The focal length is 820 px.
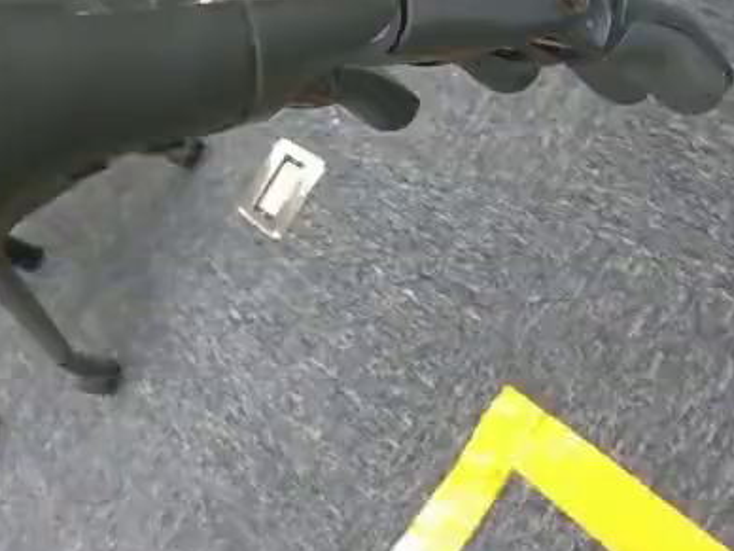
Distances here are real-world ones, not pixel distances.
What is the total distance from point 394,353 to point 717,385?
264 mm

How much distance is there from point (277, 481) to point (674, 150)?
1.331 feet

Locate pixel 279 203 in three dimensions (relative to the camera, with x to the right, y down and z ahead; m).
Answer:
(-0.079, -0.067, 0.812)

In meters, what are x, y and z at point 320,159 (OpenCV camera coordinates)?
(-0.039, -0.107, 0.792)

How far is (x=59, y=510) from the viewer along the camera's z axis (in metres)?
0.889

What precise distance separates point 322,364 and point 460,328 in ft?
0.466

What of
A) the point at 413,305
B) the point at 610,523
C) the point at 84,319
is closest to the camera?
the point at 610,523

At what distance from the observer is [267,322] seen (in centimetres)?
76.3

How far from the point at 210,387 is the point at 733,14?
54.3 cm

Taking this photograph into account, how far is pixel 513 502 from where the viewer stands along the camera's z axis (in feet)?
1.711

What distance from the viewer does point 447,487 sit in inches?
22.16

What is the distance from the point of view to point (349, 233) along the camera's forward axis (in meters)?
0.729

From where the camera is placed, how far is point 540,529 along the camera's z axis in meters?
0.501

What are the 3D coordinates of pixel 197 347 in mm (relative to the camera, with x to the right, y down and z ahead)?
(-158, 70, 825)

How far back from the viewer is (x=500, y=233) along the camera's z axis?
2.006 ft

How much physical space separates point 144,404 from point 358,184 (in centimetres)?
31.3

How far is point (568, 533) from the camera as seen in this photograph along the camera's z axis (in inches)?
19.20

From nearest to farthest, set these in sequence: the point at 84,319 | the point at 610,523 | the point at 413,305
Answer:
the point at 610,523 → the point at 413,305 → the point at 84,319

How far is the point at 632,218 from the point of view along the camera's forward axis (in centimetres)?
53.4

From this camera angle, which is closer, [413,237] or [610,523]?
[610,523]

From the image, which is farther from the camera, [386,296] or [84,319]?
[84,319]

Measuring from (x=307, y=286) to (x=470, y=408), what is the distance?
22.6 centimetres

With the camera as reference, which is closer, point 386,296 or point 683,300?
point 683,300
